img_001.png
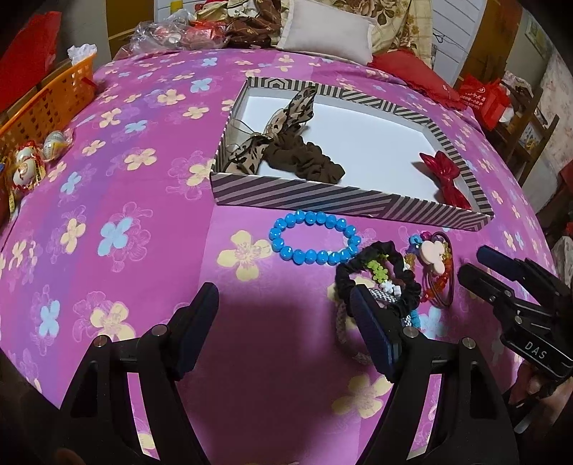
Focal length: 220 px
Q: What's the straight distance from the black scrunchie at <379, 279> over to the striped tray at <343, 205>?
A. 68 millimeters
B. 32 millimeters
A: A
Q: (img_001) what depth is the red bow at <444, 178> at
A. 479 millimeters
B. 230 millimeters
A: B
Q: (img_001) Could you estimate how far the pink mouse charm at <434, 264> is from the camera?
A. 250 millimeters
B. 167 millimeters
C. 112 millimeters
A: B
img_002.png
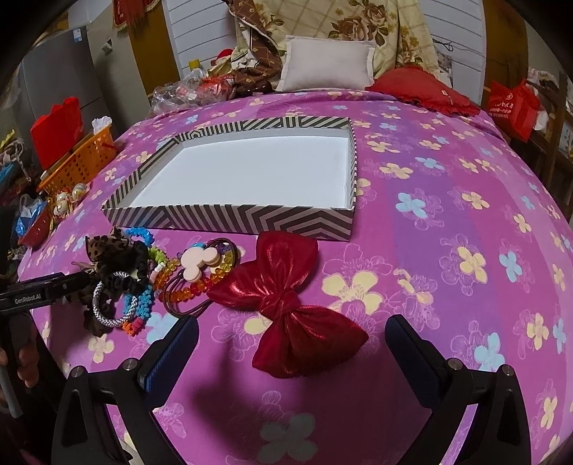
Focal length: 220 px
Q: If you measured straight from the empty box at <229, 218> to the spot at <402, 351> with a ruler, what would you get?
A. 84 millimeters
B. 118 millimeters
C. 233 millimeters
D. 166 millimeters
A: D
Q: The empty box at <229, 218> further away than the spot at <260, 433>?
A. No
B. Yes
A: B
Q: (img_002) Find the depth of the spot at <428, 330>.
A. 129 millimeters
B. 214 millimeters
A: A
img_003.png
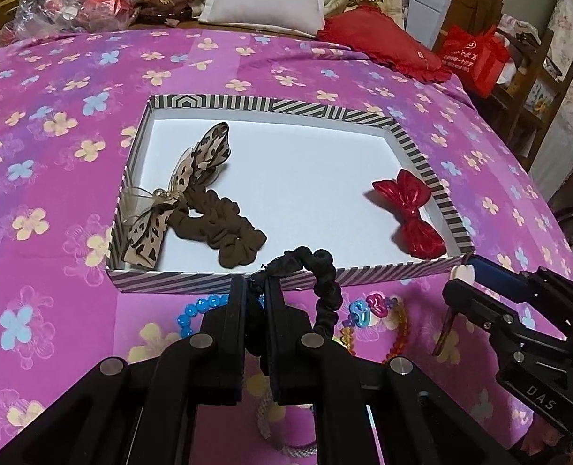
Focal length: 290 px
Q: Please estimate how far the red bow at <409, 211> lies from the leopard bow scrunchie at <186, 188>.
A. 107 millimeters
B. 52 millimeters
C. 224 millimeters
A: C
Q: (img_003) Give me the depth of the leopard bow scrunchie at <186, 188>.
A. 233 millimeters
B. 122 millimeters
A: A
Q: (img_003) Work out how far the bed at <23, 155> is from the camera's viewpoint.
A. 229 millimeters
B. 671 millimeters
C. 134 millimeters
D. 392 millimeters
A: A
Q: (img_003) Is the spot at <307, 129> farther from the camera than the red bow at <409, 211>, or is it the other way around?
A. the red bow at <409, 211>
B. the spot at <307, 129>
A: B
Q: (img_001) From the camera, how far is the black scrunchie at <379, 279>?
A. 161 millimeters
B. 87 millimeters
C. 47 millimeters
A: A
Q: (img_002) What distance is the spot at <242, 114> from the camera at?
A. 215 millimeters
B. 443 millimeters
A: B
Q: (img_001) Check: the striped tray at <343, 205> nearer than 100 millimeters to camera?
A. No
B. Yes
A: A
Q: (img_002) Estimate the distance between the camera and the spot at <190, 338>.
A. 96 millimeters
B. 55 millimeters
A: A
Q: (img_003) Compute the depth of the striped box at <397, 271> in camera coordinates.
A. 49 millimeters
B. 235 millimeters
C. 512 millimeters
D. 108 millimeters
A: B
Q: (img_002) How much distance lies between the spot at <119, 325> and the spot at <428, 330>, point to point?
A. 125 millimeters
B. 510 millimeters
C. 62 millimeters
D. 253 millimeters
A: D
